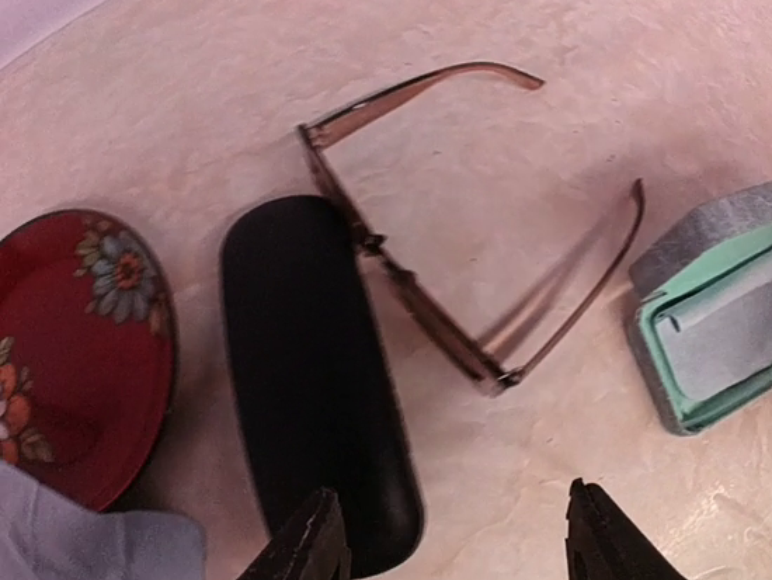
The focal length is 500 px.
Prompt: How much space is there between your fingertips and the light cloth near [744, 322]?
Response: Around 21.2 centimetres to the light cloth.

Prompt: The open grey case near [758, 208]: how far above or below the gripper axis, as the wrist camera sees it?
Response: Go 3.5 centimetres up.

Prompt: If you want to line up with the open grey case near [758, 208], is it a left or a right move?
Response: The open grey case near [758, 208]? right.

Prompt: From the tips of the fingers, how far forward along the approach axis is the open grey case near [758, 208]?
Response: 9.2 centimetres.

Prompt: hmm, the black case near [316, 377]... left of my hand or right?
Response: The answer is left.

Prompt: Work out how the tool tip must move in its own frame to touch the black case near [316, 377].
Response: In gripper coordinates, the offset from the fingertips to the black case near [316, 377] is 5.0 centimetres left, 2.7 centimetres down and 7.8 centimetres forward.

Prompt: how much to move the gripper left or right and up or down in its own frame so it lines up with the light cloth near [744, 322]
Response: Move the gripper 15.8 centimetres right and 4.4 centimetres down.

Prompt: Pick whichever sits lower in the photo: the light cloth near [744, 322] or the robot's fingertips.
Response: In the photo, the robot's fingertips appear lower than the light cloth near [744, 322].

